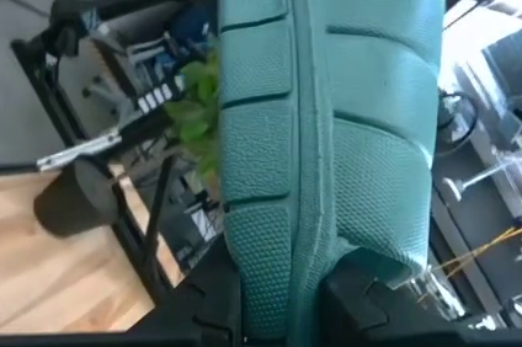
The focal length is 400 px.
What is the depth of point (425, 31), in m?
0.104
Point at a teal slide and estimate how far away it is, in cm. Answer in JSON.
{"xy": [331, 23], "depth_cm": 10.0}
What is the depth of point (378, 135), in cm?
9.5
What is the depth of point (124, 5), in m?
0.776
